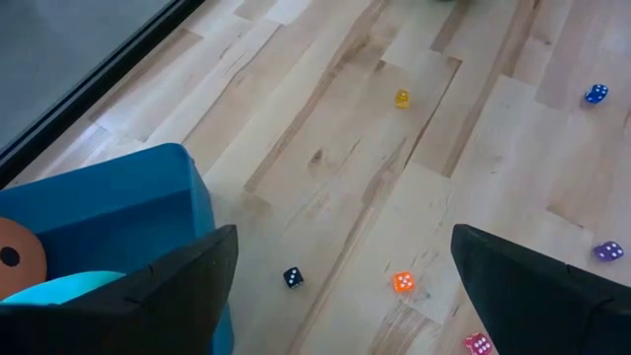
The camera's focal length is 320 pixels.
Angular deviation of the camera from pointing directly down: 26°
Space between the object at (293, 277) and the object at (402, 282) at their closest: 7.7 cm
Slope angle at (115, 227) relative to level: 1°
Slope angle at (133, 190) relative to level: 70°
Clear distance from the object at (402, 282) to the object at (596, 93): 27.5 cm
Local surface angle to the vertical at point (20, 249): 8°
